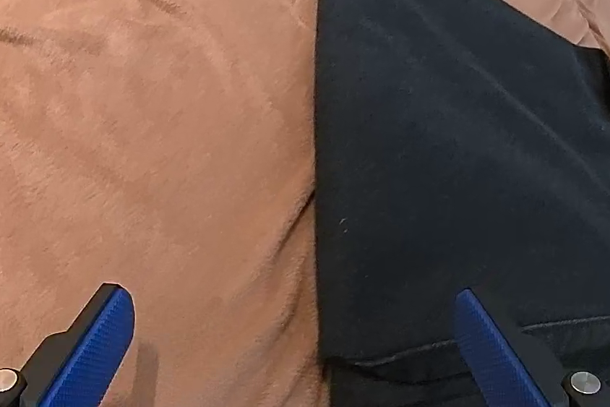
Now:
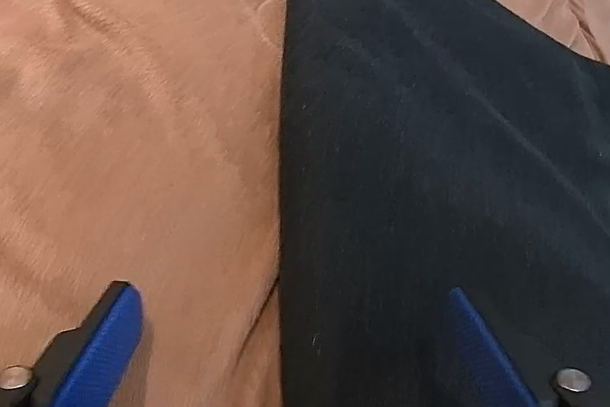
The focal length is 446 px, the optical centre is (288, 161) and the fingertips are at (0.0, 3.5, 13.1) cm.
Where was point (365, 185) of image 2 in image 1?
[382, 124]
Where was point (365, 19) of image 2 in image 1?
[381, 7]
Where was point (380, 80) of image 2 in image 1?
[394, 52]
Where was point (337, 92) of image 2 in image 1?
[359, 60]
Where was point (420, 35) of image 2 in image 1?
[429, 22]
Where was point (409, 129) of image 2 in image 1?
[418, 88]
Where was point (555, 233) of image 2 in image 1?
[552, 179]
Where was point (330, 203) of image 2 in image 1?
[354, 133]
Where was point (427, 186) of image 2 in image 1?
[436, 133]
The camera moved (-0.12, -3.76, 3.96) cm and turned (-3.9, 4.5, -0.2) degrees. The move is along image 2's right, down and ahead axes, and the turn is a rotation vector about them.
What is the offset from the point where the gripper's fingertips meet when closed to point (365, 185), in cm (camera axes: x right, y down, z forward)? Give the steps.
In image 1: (382, 124)
Lens distortion: small
Without the rotation = (382, 124) rotated by (3.9, -4.5, 0.2) degrees = (347, 94)
Parallax in y = 94 − 185 = -91 px
Pixels from centre = 94 − 161 = -67 px
Depth = (focal length × move down − pixels from centre × move ahead) / parallax = (446 × (-3.76) − (-67) × 3.96) / (-91) = (-1676.96 − (-265.32)) / (-91) = -1411.64 / (-91) = 15.5 cm
Right of the camera = (x − centre x) × depth / focal length = (365 − 288) × 15.5 / 446 = 2.7 cm
Down from the camera = (y − centre y) × depth / focal length = (185 − 161) × 15.5 / 446 = 0.8 cm
Offset = (right, down, depth) − fingertips = (2.7, 0.8, 15.5) − (0.0, 3.5, 13.1) = (2.7, -2.7, 2.4) cm
Between the fingers? no
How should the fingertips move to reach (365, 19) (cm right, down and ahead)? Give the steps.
In image 1: (381, 7)
Lens distortion: too large to triangulate
Estimated depth ≈ 19.2 cm
Right of the camera ≈ 3.5 cm
Down from the camera ≈ -6.4 cm
Offset = (right, down, depth) − fingertips = (3.5, -6.4, 19.2) − (0.0, 3.5, 13.1) = (3.5, -9.9, 6.1) cm
Between the fingers? no
